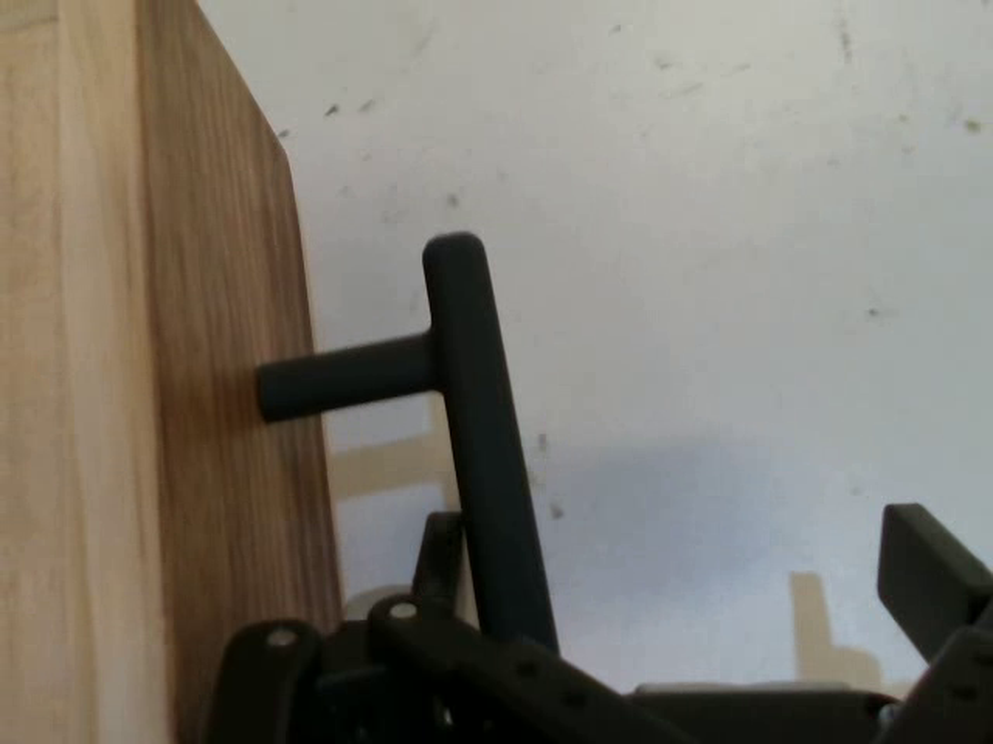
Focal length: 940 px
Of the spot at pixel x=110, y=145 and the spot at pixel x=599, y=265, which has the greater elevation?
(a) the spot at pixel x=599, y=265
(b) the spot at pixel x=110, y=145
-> (b) the spot at pixel x=110, y=145
